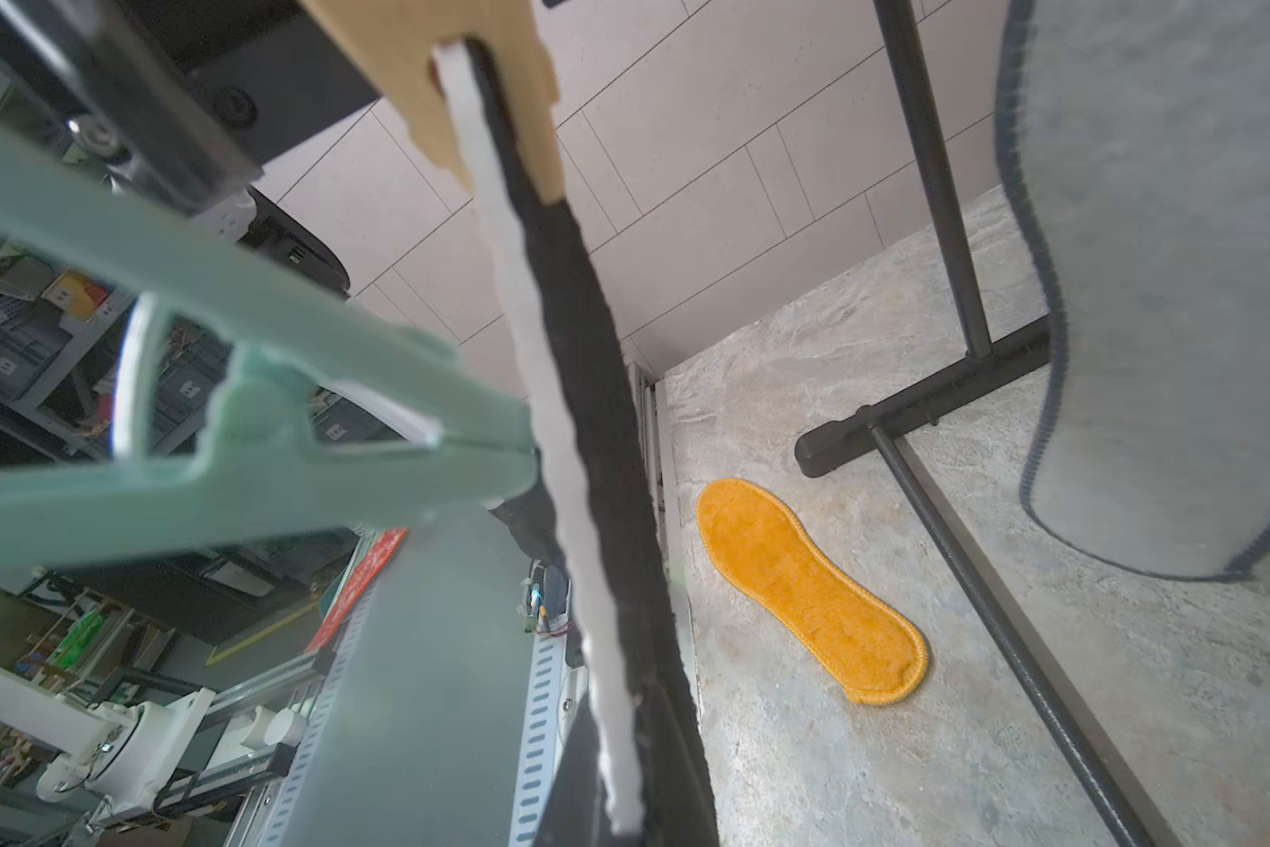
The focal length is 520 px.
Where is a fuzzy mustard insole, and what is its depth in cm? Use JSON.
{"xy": [866, 643], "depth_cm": 35.5}
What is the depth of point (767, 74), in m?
0.570
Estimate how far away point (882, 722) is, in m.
0.327
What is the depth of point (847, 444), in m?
0.456
